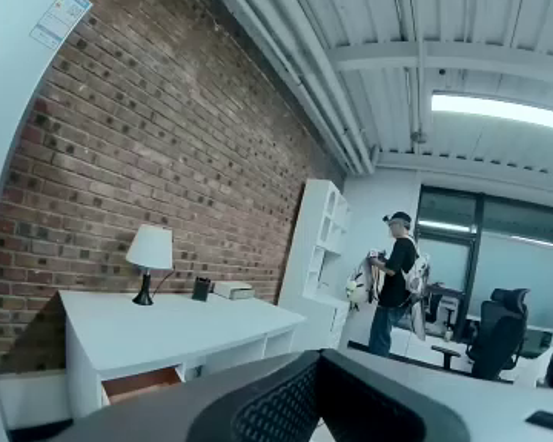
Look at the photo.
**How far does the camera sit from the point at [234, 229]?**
About 1.67 m from the camera.

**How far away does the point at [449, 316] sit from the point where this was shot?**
I'd say 2.52 m.

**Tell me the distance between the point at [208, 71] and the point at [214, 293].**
Estimated: 1.39 m.

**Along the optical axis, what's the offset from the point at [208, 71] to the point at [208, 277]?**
Around 0.26 m deeper.

